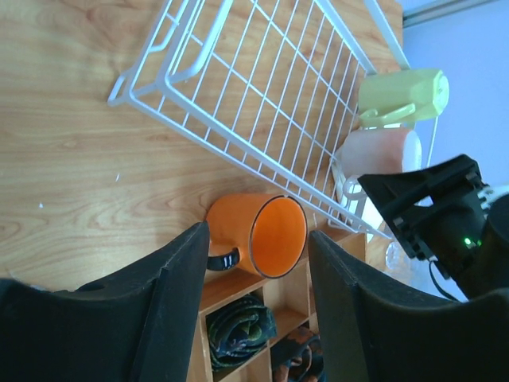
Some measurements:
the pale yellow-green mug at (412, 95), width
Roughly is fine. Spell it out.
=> seventy-four millimetres
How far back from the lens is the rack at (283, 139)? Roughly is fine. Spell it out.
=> four hundred forty-five millimetres
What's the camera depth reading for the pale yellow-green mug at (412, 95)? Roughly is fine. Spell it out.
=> four hundred thirty-eight millimetres
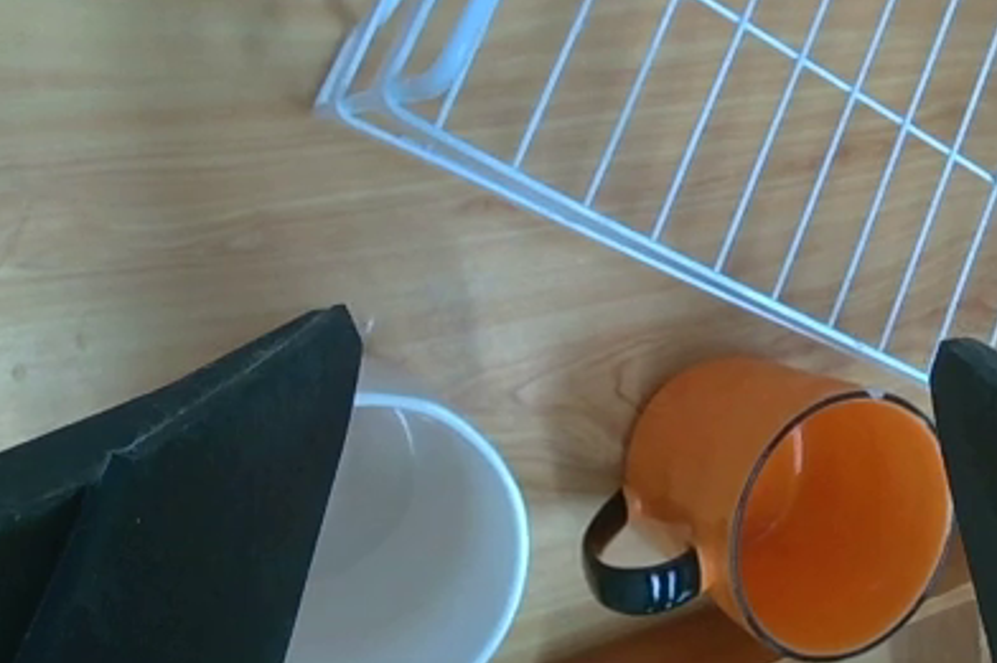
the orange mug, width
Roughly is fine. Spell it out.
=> eighty millimetres
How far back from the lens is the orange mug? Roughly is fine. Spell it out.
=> three hundred ninety-six millimetres
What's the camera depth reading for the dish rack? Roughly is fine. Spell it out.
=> three hundred seventy-eight millimetres
